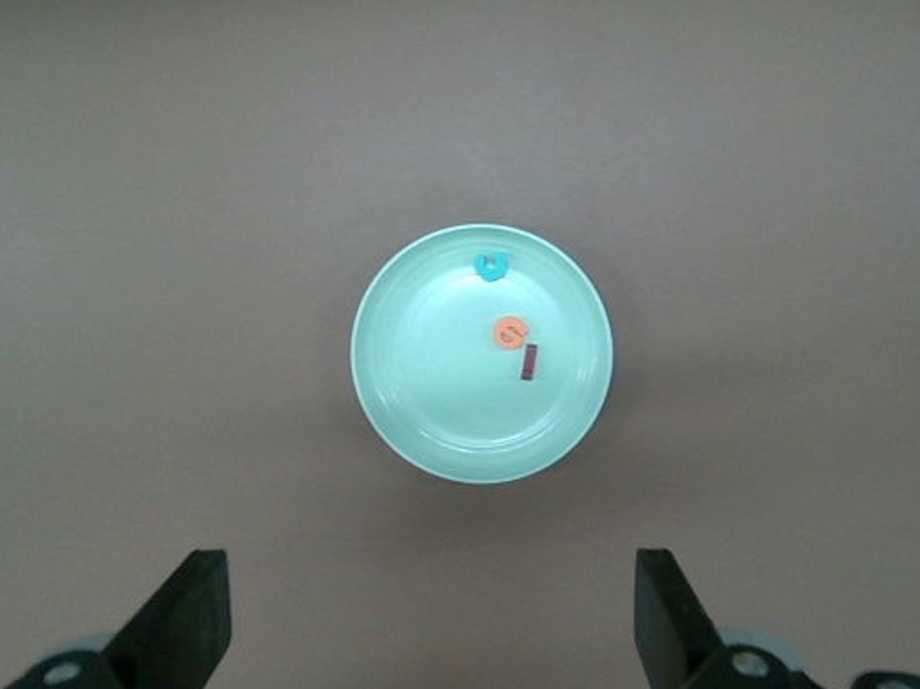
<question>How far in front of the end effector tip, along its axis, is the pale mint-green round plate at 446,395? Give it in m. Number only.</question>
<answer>0.374</answer>
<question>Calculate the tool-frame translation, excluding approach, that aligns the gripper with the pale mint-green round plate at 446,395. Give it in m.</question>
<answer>0.015 left, 0.042 down</answer>
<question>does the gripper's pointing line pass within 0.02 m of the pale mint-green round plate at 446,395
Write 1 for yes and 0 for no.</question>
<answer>0</answer>
